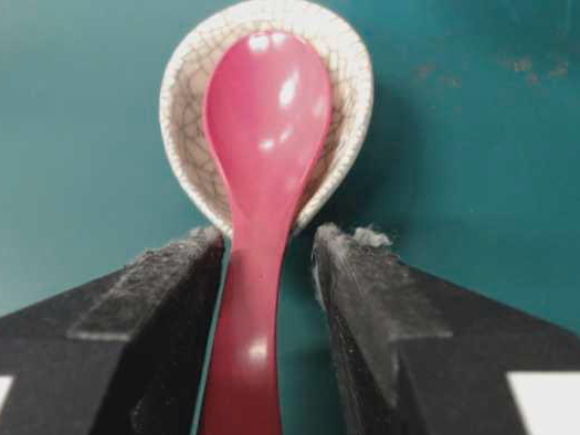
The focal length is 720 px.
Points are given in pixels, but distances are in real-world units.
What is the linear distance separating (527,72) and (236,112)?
9.8 centimetres

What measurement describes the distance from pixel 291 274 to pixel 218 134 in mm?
46

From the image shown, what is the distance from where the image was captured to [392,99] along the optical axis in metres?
0.235

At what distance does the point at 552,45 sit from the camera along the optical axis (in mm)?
242

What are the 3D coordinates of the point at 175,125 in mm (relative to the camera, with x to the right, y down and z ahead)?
(-33, -27, 209)

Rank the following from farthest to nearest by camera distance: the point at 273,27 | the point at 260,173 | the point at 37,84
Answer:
the point at 37,84 → the point at 273,27 → the point at 260,173

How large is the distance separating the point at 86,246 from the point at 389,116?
0.337 ft

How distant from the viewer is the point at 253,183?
19.3 centimetres

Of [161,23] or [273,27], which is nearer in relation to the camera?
[273,27]

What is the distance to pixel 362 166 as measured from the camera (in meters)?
0.220

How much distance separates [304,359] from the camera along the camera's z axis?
0.611 ft

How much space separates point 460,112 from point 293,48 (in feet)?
0.187

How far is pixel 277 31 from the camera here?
0.733 feet

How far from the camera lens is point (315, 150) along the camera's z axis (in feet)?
0.643

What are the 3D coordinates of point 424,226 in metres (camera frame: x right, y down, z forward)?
(0.038, 0.003, 0.205)

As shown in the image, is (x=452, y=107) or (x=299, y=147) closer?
(x=299, y=147)

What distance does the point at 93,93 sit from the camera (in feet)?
0.832
